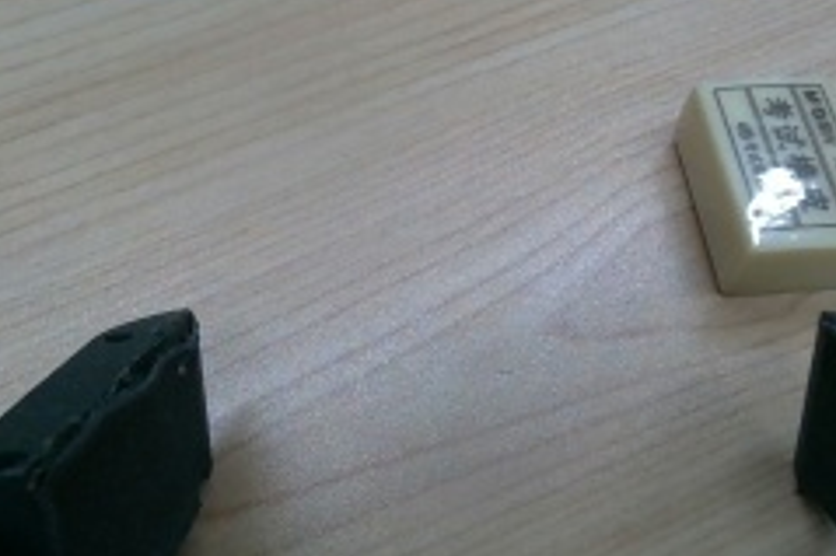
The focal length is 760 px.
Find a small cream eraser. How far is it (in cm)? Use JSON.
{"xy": [788, 197], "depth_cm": 10.9}
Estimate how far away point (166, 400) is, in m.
0.079
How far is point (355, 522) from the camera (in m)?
0.100
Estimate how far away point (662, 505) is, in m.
0.101
